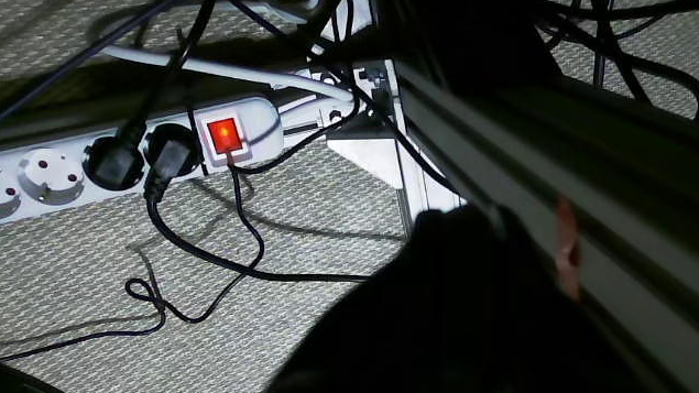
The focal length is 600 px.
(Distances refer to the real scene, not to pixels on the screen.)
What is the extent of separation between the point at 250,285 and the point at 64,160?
17.8 centimetres

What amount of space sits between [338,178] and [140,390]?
0.911ft

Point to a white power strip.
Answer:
(40, 175)

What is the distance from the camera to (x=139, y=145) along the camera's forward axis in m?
0.469

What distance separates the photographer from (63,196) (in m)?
0.481

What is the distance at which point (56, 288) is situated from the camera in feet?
1.800

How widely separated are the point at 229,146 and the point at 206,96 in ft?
0.126

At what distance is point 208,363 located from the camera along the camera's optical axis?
0.586m

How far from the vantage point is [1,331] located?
21.95 inches

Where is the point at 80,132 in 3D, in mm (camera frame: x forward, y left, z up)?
(471, 185, 42)

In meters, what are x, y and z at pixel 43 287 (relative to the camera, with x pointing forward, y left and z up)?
(0.547, 0.251, -0.079)

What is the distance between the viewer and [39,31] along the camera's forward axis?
487 mm

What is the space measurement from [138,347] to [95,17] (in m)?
0.280

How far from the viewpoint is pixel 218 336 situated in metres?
0.578

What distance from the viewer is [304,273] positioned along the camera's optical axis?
1.852 ft
